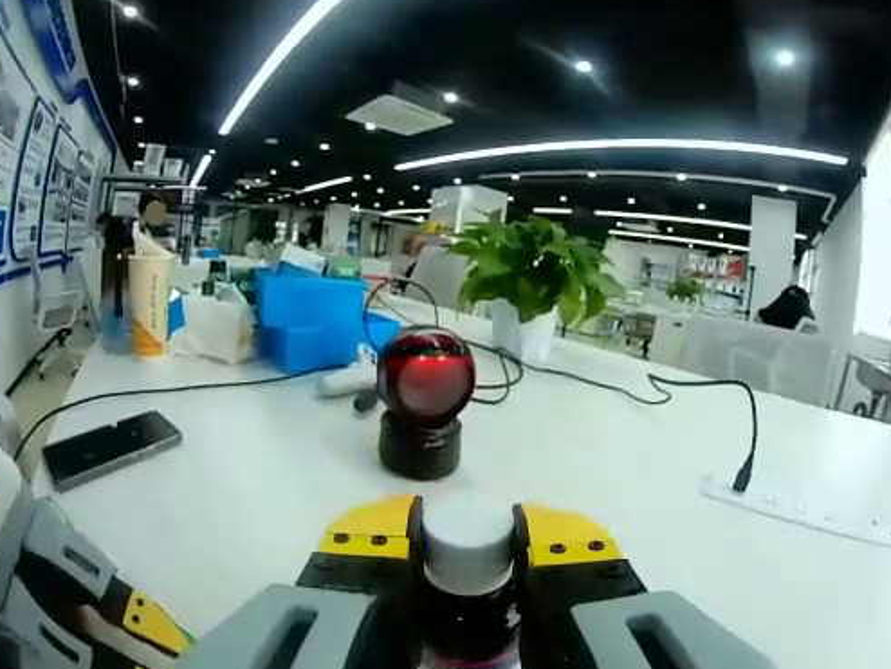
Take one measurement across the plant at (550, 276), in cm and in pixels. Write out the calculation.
True size ≈ 34.2 cm
Edge pixels: (455, 243), (611, 297)
Size in the image = √((611 - 455)² + (297 - 243)²) = 165 px
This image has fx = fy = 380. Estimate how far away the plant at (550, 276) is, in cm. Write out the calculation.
Distance from the camera = focal length × true size / size in the image = 380 × 34.2 / 165 = 78.8 cm
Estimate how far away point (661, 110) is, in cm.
300.0
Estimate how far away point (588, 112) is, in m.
3.40
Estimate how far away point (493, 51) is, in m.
2.67
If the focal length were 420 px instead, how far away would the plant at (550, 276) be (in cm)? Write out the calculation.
Distance from the camera = focal length × true size / size in the image = 420 × 34.2 / 165 = 87.1 cm
